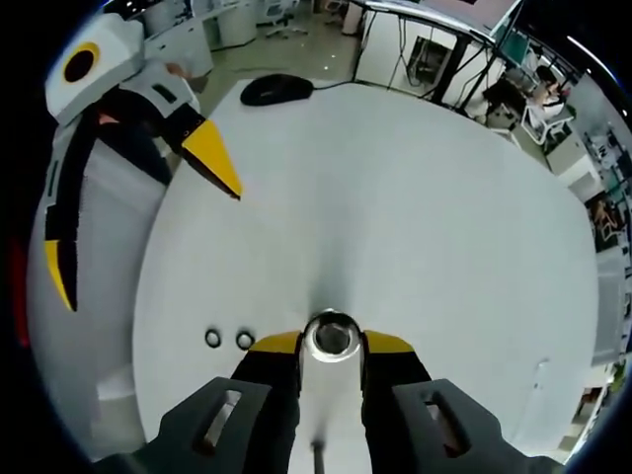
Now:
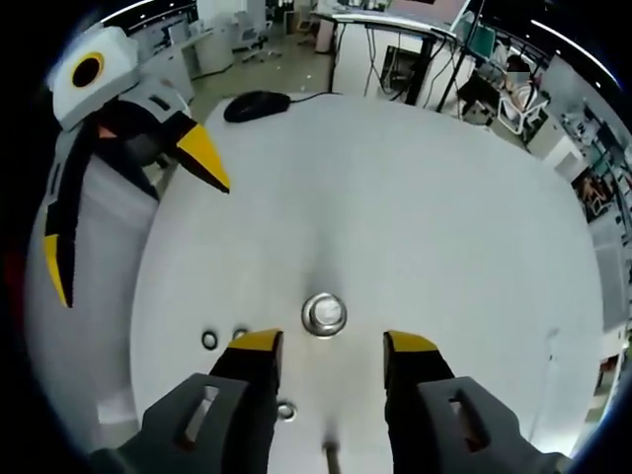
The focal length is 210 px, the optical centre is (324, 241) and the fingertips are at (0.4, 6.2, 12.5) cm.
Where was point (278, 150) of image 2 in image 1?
[296, 143]
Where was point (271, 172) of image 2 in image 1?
[286, 168]
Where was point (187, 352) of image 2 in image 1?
[190, 349]
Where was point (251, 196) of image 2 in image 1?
[263, 193]
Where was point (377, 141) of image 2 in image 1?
[401, 144]
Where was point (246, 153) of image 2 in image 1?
[261, 143]
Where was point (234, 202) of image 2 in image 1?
[244, 200]
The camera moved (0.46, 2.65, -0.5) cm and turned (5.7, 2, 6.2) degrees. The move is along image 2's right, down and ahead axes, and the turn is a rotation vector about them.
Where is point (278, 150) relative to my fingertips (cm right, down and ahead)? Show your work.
Match in image 1: (296, 143)
Lens distortion: small
With the camera's turn undone = (296, 143) rotated by (-5.7, -2, -6.2) degrees = (281, 171)
Parallax in y = 171 - 150 = 21 px
Pixels from centre = 171 - 241 = -70 px
Depth = (focal length * move down - pixels from centre * move ahead) / parallax = (210 * 2.65 - (-70) * (-0.5)) / 21 = (556.5 - 35) / 21 = 521.5 / 21 = 24.8 cm
Right of the camera ~ -5.9 cm
Down from the camera ~ -11.7 cm
From the fingertips = (right, down, depth) - fingertips = (-5.9, -11.7, 24.8) - (0.4, 6.2, 12.5) = (-6.3, -17.9, 12.3) cm
Is that point where the fingertips would close? no
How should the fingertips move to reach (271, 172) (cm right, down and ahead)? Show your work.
Match in image 1: (286, 168)
Lens distortion: small
With the camera's turn undone = (286, 168) rotated by (-5.7, -2, -6.2) degrees = (273, 195)
Parallax in y = 195 - 172 = 23 px
Pixels from centre = 195 - 241 = -46 px
Depth = (focal length * move down - pixels from centre * move ahead) / parallax = (210 * 2.65 - (-46) * (-0.5)) / 23 = (556.5 - 23) / 23 = 533.5 / 23 = 23.2 cm
Right of the camera ~ -6.3 cm
Down from the camera ~ -8.1 cm
From the fingertips = (right, down, depth) - fingertips = (-6.3, -8.1, 23.2) - (0.4, 6.2, 12.5) = (-6.7, -14.3, 10.7) cm
Is that point where the fingertips would close? no
